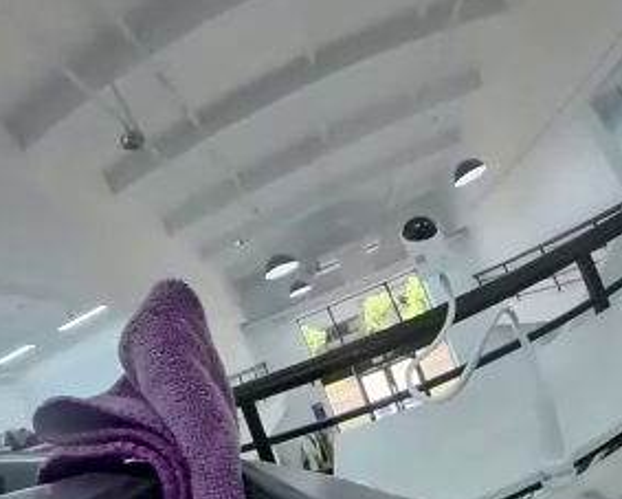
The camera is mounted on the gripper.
Q1. In this picture, how far from the camera is the surface at (317, 40)? Answer in feet. Return JSON.
A1. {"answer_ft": 12.4}

Q2. The surface at (45, 113) from the surface at (60, 192), distance? Answer in feet. Return JSON.
A2. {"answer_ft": 3.1}

Q3. How far away from the viewer does the surface at (332, 216) sit? Answer in feet. Return JSON.
A3. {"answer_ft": 25.9}

